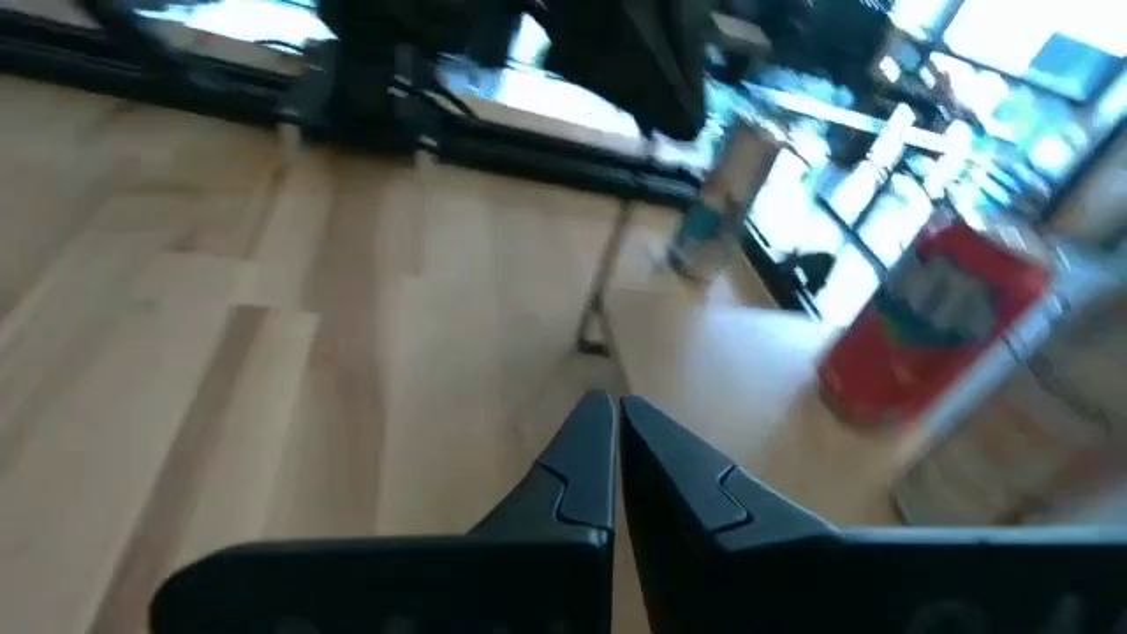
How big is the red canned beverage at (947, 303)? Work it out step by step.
Actual size ≈ 12.4 cm
Edge pixels: (850, 420), (1010, 228)
Size in the image = √((1010 − 850)² + (420 − 228)²) = 250 px
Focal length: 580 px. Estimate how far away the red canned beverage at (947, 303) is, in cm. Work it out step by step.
Distance = focal length × actual size ÷ size in the image = 580 × 12.4 ÷ 250 = 28.8 cm
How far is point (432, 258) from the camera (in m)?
0.407
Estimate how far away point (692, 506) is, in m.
0.064
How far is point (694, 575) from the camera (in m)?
0.063
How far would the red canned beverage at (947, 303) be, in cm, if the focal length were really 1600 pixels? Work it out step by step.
Distance = focal length × actual size ÷ size in the image = 1600 × 12.4 ÷ 250 = 79.4 cm
